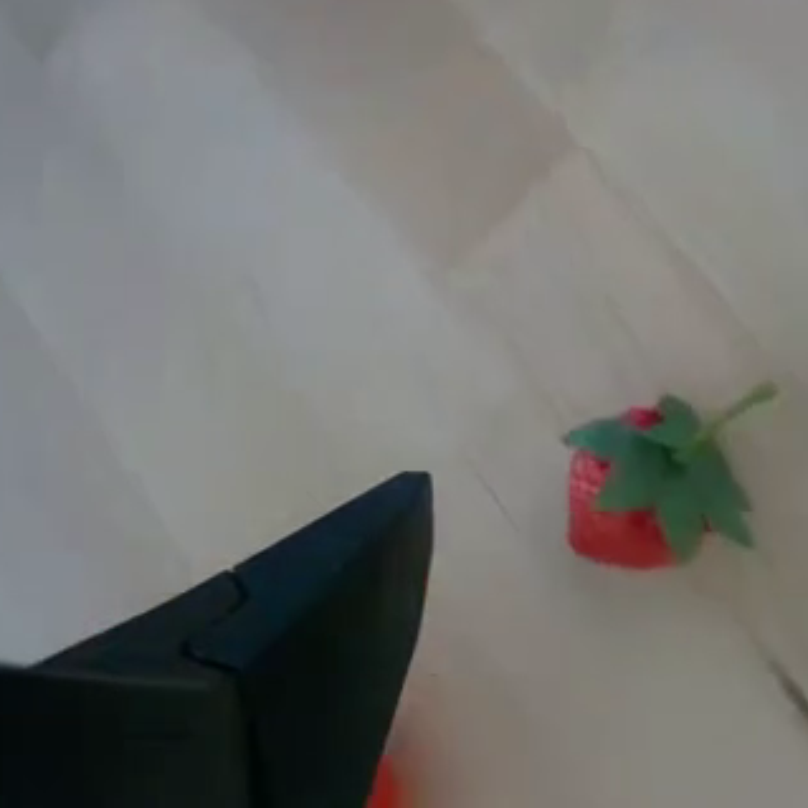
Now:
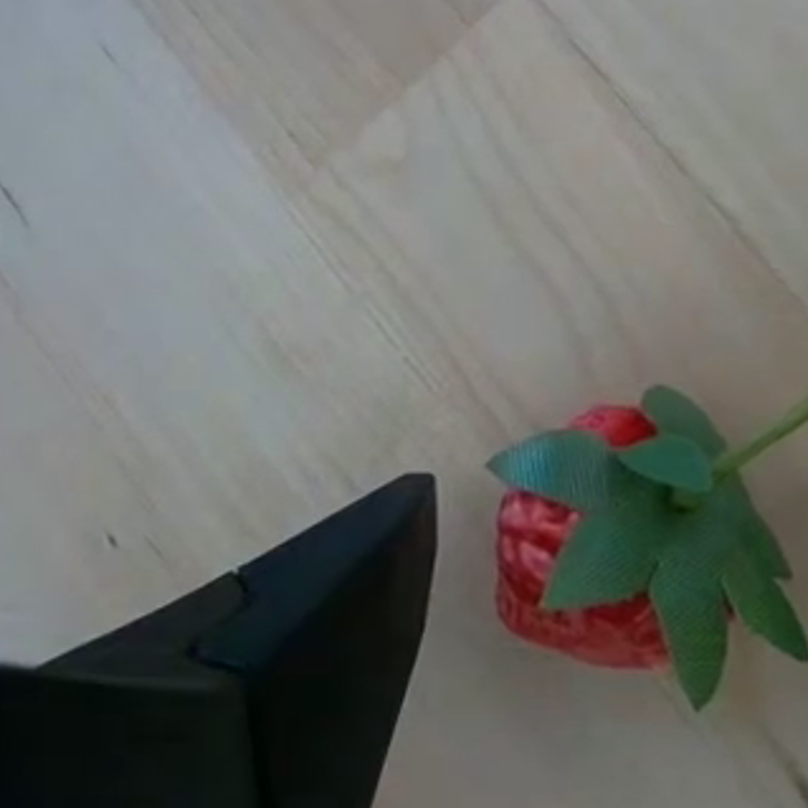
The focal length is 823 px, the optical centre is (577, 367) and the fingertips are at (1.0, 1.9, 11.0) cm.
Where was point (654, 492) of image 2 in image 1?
[662, 452]
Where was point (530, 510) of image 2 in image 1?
[588, 465]
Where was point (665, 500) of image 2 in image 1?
[669, 458]
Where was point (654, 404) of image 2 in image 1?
[664, 404]
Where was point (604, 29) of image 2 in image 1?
[632, 174]
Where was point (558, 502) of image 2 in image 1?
[603, 461]
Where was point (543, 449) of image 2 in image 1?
[594, 431]
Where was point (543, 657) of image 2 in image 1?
[592, 567]
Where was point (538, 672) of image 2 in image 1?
[586, 579]
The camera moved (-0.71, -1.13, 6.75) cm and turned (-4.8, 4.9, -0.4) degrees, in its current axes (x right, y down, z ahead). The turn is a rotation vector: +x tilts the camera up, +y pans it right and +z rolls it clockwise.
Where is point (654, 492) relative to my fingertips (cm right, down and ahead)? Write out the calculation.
Same point in image 1: (662, 452)
Lens distortion: small
With the camera's turn undone = (662, 452) rotated by (4.8, -4.9, 0.4) degrees = (591, 383)
Disparity in y = 383 − 492 = -109 px
Pixels from centre = 383 − 367 = 16 px
Depth = (focal length × move down − pixels from centre × move ahead) ÷ disparity = (823 × (-1.13) − 16 × 6.75) ÷ (-109) = (-929.99 − 108) ÷ (-109) = -1037.99 ÷ (-109) = 9.5 cm
Right of the camera = (x − centre x) × depth ÷ focal length = (654 − 577) × 9.5 ÷ 823 = 0.9 cm
Down from the camera = (y − centre y) × depth ÷ focal length = (492 − 367) × 9.5 ÷ 823 = 1.4 cm
Offset = (right, down, depth) − fingertips = (0.9, 1.4, 9.5) − (1.0, 1.9, 11.0) = (-0.1, -0.5, -1.5) cm
If I closed now, would that point be between the fingertips? yes
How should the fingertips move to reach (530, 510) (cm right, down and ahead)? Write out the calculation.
Same point in image 1: (588, 465)
Lens distortion: small
With the camera's turn undone = (588, 465) rotated by (4.8, -4.9, 0.4) degrees = (517, 396)
Disparity in y = 396 − 510 = -114 px
Pixels from centre = 396 − 367 = 29 px
Depth = (focal length × move down − pixels from centre × move ahead) ÷ disparity = (823 × (-1.13) − 29 × 6.75) ÷ (-114) = (-929.99 − 195.75) ÷ (-114) = -1125.74 ÷ (-114) = 9.9 cm
Right of the camera = (x − centre x) × depth ÷ focal length = (530 − 577) × 9.9 ÷ 823 = -0.6 cm
Down from the camera = (y − centre y) × depth ÷ focal length = (510 − 367) × 9.9 ÷ 823 = 1.7 cm
Offset = (right, down, depth) − fingertips = (-0.6, 1.7, 9.9) − (1.0, 1.9, 11.0) = (-1.6, -0.2, -1.1) cm
If I closed now, would that point be between the fingertips? yes
